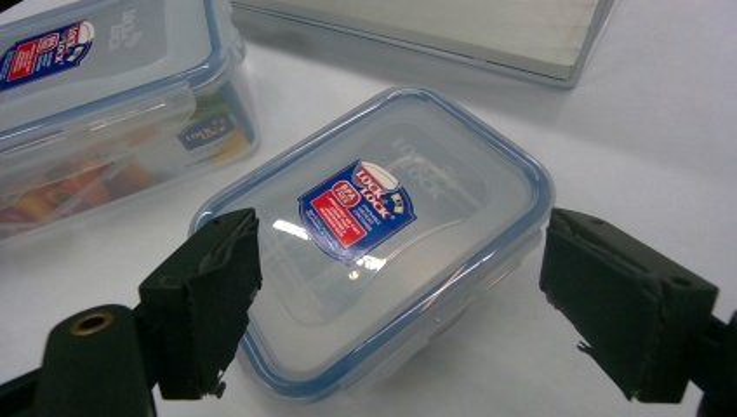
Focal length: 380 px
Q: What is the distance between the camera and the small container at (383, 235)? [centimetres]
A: About 13.5 cm.
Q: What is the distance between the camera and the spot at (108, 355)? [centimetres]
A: About 5.5 cm.
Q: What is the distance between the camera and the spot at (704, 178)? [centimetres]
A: About 18.7 cm.
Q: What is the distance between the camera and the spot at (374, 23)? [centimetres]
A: About 27.4 cm.
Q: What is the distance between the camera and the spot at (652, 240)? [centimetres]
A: About 17.4 cm.
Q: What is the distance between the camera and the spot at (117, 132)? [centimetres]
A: About 19.3 cm.
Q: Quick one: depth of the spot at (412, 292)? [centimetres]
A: About 12.3 cm.
